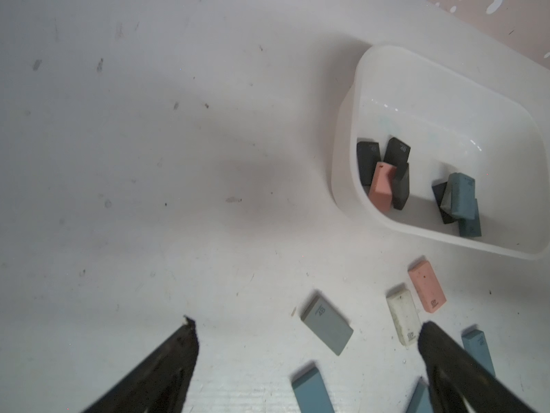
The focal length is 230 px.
1. If you pan a magnifier downward starting at the photo's top edge, which of the blue eraser located at 310,389 or the black eraser located at 369,158 does it pass over first?
The black eraser.
2. If you push the black eraser located at 369,158 sideways from its right side, as seen from the camera, does it move toward the gripper or away from the gripper?
Toward the gripper.
